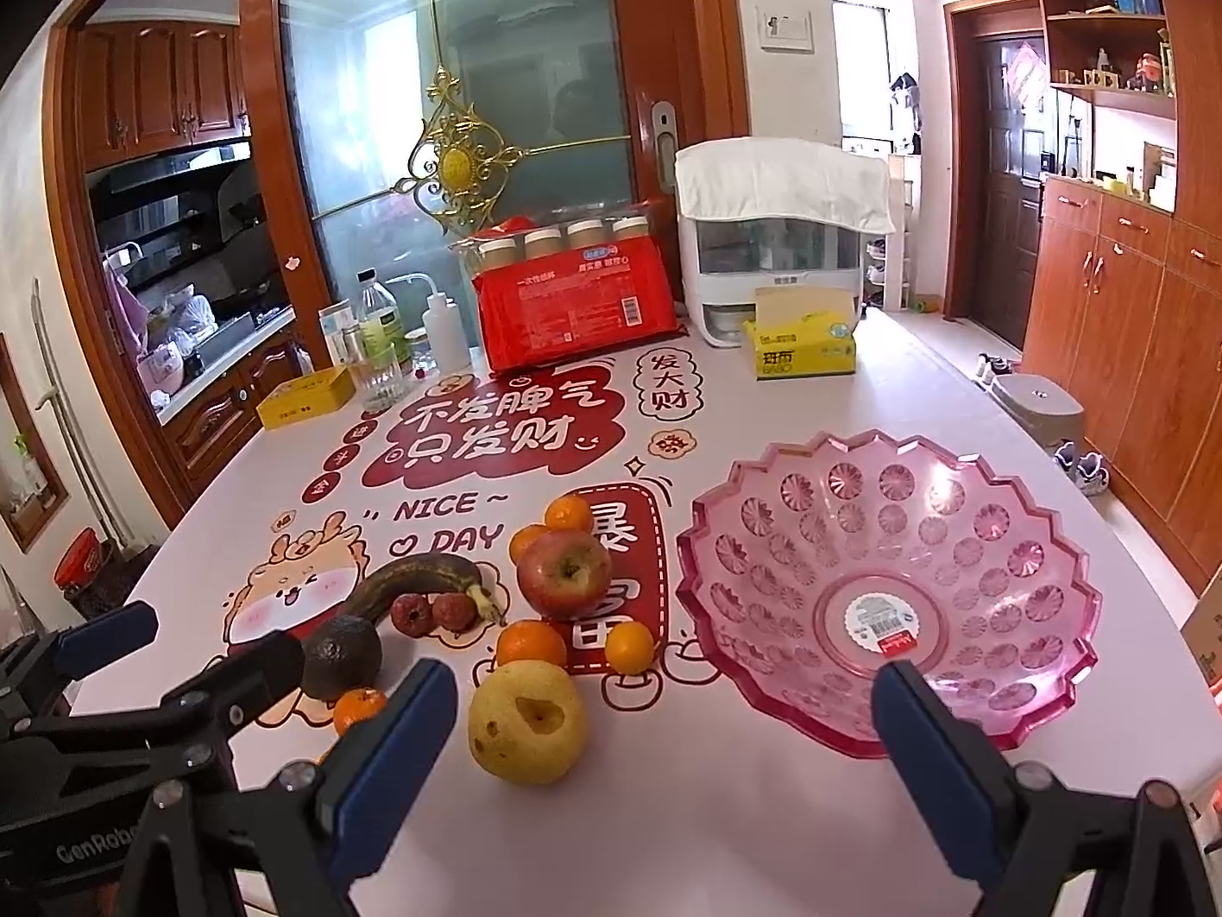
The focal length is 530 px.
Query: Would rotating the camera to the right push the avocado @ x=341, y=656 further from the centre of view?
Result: yes
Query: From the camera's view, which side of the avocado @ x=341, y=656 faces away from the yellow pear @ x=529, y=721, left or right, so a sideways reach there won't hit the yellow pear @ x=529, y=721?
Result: left
